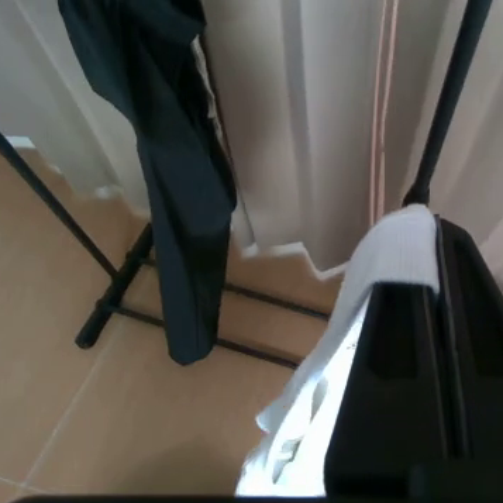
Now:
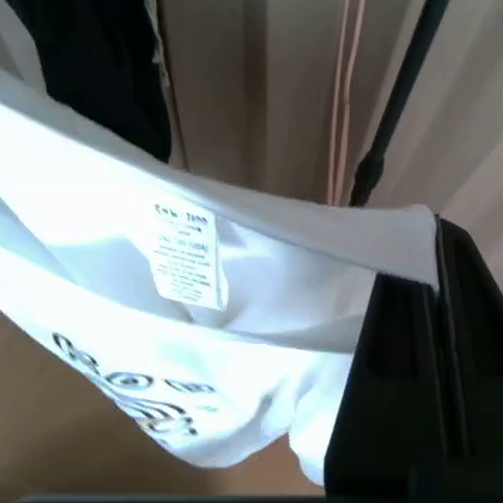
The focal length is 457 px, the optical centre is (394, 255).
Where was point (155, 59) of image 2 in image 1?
[210, 114]
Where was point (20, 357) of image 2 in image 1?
[111, 394]
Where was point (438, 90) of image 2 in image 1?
[479, 113]
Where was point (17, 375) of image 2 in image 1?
[109, 411]
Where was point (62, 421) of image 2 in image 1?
[150, 453]
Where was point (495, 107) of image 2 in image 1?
out of view
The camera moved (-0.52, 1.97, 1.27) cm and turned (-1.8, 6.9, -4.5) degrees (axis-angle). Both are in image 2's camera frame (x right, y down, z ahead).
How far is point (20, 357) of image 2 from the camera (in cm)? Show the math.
In image 1: (111, 394)
Lens distortion: too large to triangulate
Depth ~ 106.7 cm
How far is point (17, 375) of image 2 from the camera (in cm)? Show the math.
In image 1: (109, 411)
Lens distortion: too large to triangulate
Depth ~ 104.9 cm
